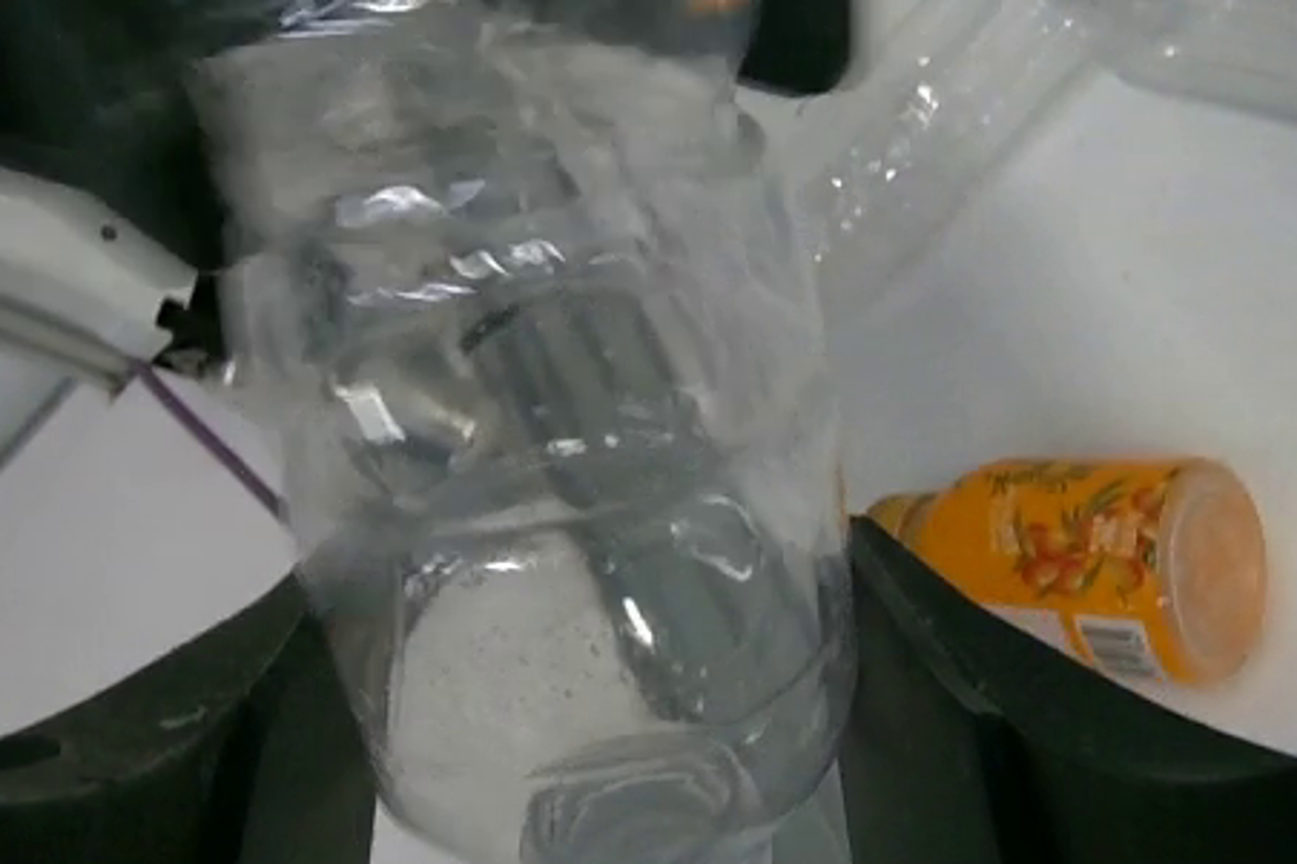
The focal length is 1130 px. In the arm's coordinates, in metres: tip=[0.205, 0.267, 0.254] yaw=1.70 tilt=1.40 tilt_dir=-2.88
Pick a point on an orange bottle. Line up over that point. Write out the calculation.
Orange bottle: at (1132, 564)
Spot straight below the gripper: (1163, 790)
Gap right in the picture ≈ 0.022 m (measured in the arm's xy plane; from this camera angle, the point appears left of the landing spot)
Gap up in the picture ≈ 0.047 m
Picture right, in the arm's axes = (cos(yaw), sin(yaw)) = (cos(1.70), sin(1.70)) = (-0.129, 0.992)
Picture up, in the arm's axes = (-sin(yaw), cos(yaw)) = (-0.992, -0.129)
Move = gap right × picture right + gap up × picture up = 0.022 × (-0.129, 0.992) + 0.047 × (-0.992, -0.129) = (-0.049, 0.016) m
Goal = tip + move = (0.205, 0.267) + (-0.049, 0.016) = (0.156, 0.283) m
Length of the move = √((-0.049)² + 0.016²) = 0.052 m
Lined up before the move (within 0.02 m)? 0.052 ≥ 0.02, so no
